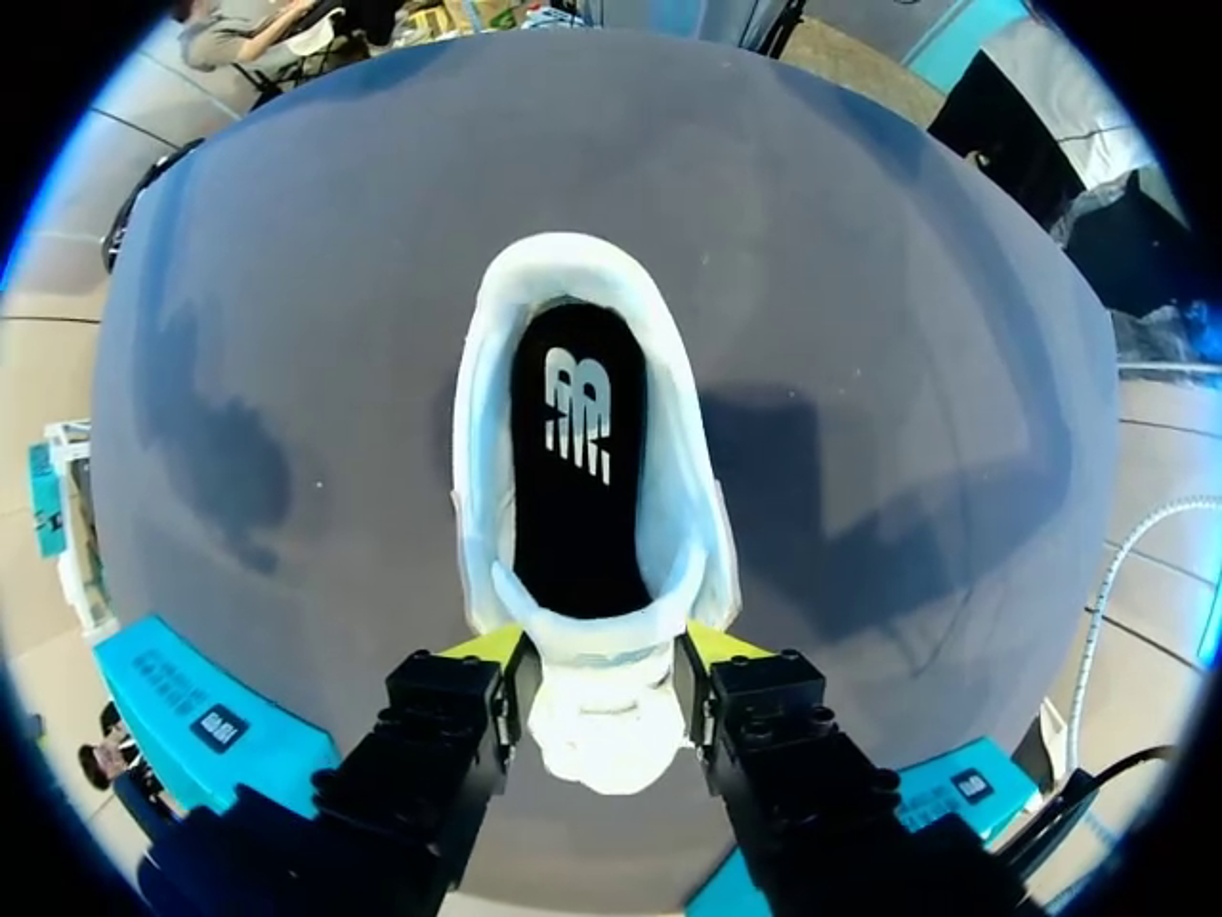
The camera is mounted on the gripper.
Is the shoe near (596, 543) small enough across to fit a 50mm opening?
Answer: nope
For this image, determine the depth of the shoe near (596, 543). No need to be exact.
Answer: 179mm
